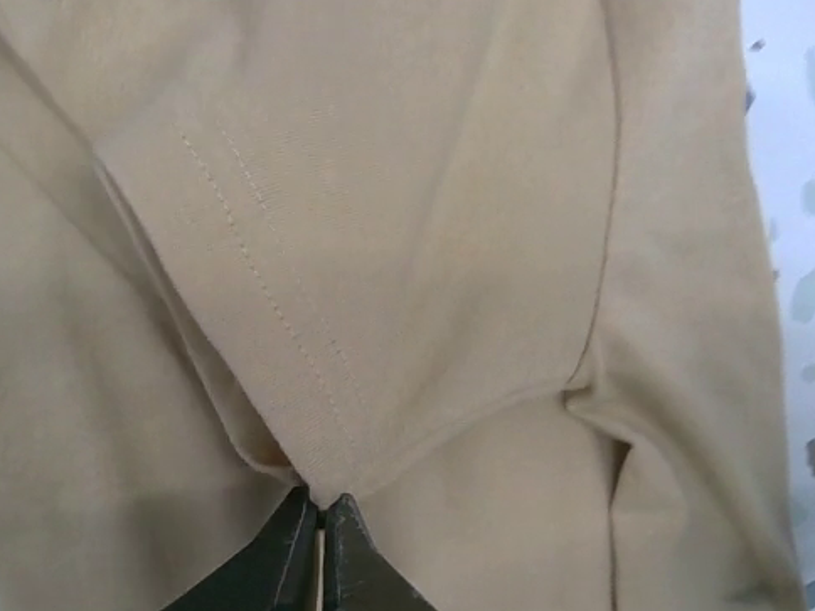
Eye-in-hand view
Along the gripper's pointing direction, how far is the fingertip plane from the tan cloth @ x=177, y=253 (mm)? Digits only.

41

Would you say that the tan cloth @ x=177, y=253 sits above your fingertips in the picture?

yes

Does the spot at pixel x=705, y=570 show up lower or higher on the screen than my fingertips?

lower

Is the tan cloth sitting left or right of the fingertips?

left

